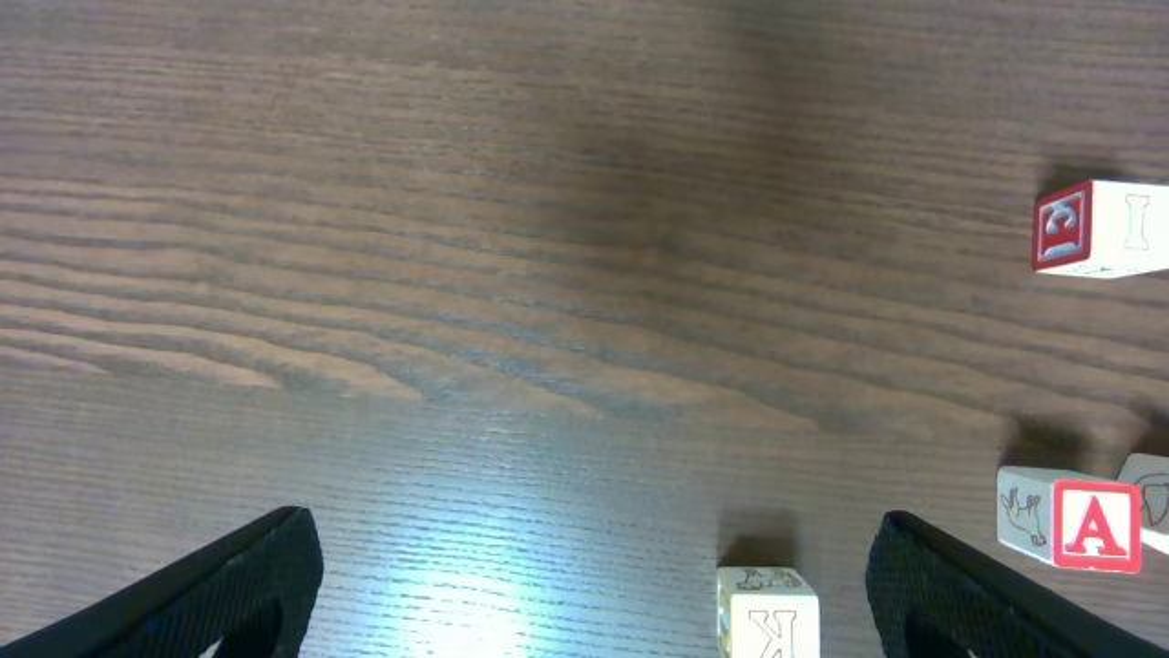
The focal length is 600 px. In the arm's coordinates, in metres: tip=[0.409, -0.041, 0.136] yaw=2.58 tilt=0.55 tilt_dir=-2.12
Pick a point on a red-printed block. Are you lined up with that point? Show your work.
Red-printed block: at (1098, 505)
Where the gripper would land: (590, 448)
Error right in the image ~ 0.175 m
Error up in the image ~ -0.016 m
Image right, in the arm's axes = (cos(yaw), sin(yaw)) = (cos(2.58), sin(2.58)) = (-0.846, 0.533)
Image up, in the arm's axes = (-sin(yaw), cos(yaw)) = (-0.533, -0.846)
Move = error right * image right + error up * image up = 0.175 * (-0.846, 0.533) + (-0.016) * (-0.533, -0.846) = (-0.140, 0.107) m
New position = tip + move = (0.409, -0.041) + (-0.140, 0.107) = (0.269, 0.066) m
Length of the move = sqrt((-0.140)**2 + 0.107**2) = 0.176 m
Lined up (within 0.02 m)? 0.176 >= 0.02, so no
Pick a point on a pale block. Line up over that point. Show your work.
Pale block: at (769, 604)
Where the gripper would land: (590, 448)
Error right in the image ~ 0.062 m
Error up in the image ~ -0.050 m
Image right, in the arm's axes = (cos(yaw), sin(yaw)) = (cos(2.58), sin(2.58)) = (-0.846, 0.533)
Image up, in the arm's axes = (-sin(yaw), cos(yaw)) = (-0.533, -0.846)
Move = error right * image right + error up * image up = 0.062 * (-0.846, 0.533) + (-0.050) * (-0.533, -0.846) = (-0.026, 0.075) m
New position = tip + move = (0.409, -0.041) + (-0.026, 0.075) = (0.383, 0.034) m
Length of the move = sqrt((-0.026)**2 + 0.075**2) = 0.079 m
Lined up to begin with (within 0.02 m)? 0.079 >= 0.02, so no
